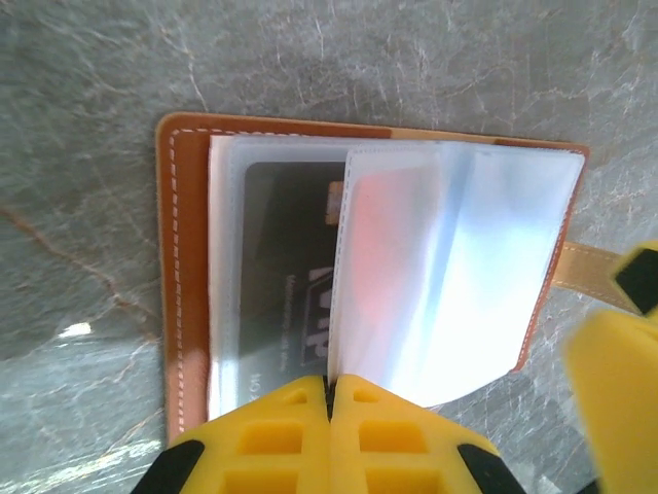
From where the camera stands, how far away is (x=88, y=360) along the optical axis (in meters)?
0.093

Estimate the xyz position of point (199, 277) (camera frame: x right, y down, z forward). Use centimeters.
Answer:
(-2.9, 0.7, 9.5)

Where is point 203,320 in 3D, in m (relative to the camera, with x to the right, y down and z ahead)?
(-0.030, 0.018, 0.099)

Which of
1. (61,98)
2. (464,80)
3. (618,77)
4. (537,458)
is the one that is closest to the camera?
(61,98)

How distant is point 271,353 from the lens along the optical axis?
0.106 m

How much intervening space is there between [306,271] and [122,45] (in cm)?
6.1

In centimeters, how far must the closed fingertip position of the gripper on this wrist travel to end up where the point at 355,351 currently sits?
2.7

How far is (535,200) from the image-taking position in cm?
14.3

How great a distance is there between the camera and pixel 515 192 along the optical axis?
0.135 meters

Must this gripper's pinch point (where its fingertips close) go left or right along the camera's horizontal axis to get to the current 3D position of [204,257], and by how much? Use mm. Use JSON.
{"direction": "left", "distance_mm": 29}

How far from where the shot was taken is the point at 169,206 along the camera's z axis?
0.087m

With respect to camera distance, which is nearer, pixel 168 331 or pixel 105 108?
pixel 105 108

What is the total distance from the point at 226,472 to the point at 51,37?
3.02 inches

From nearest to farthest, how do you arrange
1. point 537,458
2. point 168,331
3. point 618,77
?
point 168,331, point 618,77, point 537,458

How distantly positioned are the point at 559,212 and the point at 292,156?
4.60 inches

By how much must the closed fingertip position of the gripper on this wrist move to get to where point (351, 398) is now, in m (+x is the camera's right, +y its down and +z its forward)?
(0.004, -0.005, -0.014)

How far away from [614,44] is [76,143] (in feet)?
0.583

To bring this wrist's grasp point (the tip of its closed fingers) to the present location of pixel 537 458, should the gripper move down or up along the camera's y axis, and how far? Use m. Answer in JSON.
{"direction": "down", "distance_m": 0.109}

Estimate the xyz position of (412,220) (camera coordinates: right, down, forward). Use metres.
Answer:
(0.025, -0.008, 0.114)

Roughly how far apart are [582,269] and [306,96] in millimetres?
136

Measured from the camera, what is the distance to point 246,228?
3.59 inches

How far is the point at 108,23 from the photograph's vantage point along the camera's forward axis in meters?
0.072

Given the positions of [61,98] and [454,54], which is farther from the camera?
[454,54]

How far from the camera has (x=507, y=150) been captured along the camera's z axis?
0.131 metres

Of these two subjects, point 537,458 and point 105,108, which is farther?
point 537,458

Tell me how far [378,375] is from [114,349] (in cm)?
7.8

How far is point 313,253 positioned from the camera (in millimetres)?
101
